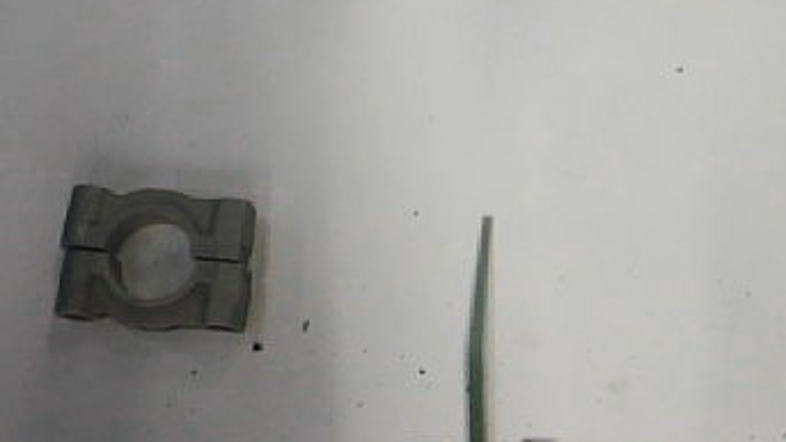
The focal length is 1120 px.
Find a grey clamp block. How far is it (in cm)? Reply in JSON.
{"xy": [106, 225], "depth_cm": 32.1}
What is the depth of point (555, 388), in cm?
32.0
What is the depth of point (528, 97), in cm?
34.3
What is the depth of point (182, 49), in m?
0.348
